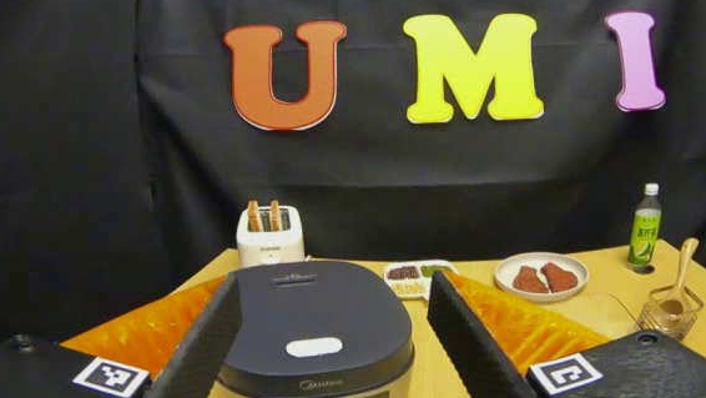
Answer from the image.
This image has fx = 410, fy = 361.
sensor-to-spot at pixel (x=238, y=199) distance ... 97.7 cm
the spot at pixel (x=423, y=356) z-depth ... 55.5 cm
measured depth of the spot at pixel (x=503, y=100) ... 87.9 cm
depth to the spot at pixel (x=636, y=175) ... 82.9 cm
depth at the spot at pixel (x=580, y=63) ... 81.3 cm
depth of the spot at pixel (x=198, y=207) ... 103.5 cm
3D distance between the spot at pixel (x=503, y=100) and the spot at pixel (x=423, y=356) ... 67.3 cm
